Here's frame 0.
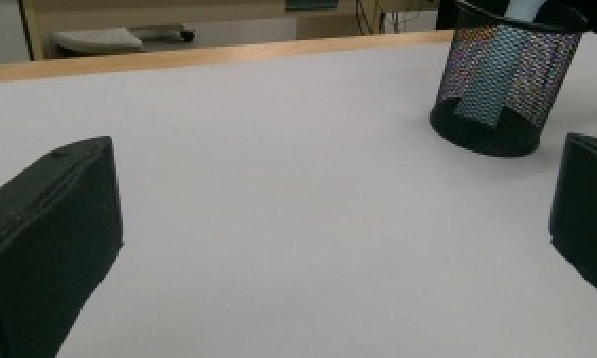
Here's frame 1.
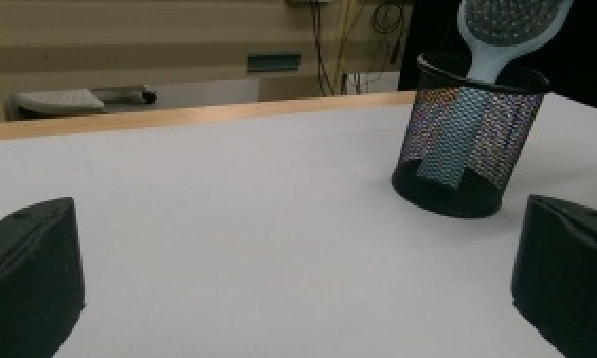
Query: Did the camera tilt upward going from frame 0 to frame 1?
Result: yes
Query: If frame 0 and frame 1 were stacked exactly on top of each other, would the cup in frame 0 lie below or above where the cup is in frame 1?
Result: above
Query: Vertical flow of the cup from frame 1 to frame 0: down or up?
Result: up
